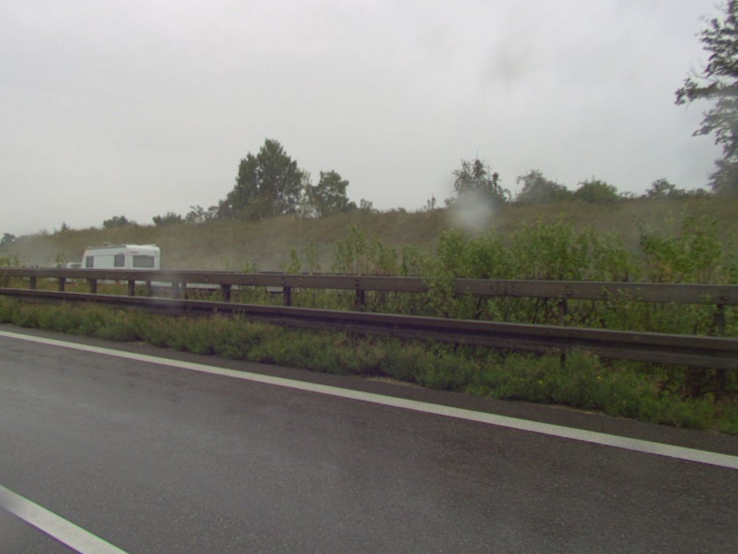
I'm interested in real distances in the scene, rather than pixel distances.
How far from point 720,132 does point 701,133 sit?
4253 mm

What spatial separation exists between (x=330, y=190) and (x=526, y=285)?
2680 inches

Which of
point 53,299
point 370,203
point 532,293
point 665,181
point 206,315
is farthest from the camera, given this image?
point 370,203

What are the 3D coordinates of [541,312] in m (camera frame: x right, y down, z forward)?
(1.85, 0.37, 7.12)

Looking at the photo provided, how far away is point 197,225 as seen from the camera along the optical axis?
58.5 m

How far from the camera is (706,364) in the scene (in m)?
6.17

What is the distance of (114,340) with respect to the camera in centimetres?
1032

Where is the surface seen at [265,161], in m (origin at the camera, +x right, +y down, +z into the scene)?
(-11.87, -12.82, 69.23)

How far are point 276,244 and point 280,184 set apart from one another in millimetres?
25121

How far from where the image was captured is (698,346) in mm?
6142

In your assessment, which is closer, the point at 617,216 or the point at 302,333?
the point at 302,333

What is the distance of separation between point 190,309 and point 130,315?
62.8 inches

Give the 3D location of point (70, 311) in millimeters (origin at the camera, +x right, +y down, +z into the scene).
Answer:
(-5940, 674, 11655)

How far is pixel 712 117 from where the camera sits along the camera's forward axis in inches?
1713

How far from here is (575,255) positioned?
7.11 m

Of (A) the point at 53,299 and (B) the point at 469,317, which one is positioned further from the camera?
(A) the point at 53,299

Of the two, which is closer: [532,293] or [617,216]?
[532,293]

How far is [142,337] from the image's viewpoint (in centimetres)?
1029

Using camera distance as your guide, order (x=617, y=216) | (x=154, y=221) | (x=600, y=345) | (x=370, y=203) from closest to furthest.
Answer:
(x=600, y=345)
(x=617, y=216)
(x=370, y=203)
(x=154, y=221)

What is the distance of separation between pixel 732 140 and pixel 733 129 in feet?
30.0

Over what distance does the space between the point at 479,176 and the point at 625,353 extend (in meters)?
66.3

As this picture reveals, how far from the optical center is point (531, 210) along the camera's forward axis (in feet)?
130

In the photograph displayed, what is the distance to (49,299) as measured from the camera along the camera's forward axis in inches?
490
